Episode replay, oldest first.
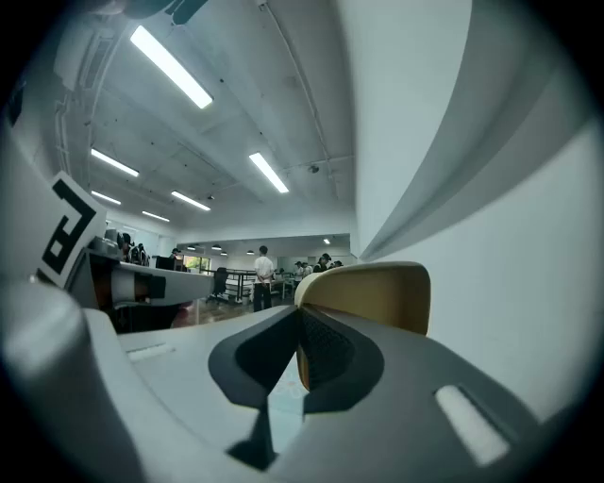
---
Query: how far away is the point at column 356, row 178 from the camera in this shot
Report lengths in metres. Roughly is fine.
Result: About 2.3 metres.
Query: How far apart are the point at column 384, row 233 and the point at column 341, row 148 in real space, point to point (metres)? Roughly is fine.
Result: About 1.7 metres.
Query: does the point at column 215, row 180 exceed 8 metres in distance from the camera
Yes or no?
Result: No.
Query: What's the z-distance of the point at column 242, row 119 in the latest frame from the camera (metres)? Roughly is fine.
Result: About 1.7 metres.
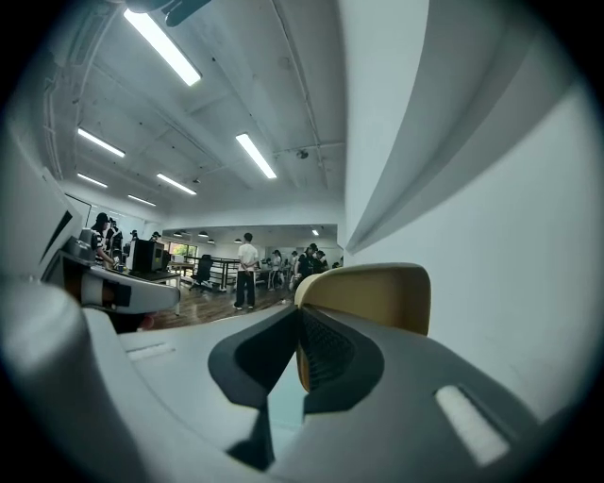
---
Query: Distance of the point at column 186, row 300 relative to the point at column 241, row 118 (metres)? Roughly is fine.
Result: About 4.0 metres.
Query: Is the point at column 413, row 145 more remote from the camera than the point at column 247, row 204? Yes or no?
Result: No.
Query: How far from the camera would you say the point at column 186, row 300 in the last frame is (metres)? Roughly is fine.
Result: About 2.7 metres.
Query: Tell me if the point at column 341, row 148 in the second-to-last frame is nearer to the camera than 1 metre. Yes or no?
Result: No.
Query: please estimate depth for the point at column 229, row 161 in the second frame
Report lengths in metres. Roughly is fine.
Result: About 2.9 metres.
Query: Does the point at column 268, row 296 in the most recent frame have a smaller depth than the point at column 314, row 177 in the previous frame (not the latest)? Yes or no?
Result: No.
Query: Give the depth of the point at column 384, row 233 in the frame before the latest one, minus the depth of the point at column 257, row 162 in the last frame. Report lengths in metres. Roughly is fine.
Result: -1.2 metres.
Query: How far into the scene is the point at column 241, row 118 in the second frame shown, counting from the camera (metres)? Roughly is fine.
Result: About 1.8 metres.
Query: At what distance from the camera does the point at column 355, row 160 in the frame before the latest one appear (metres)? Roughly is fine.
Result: About 2.0 metres.
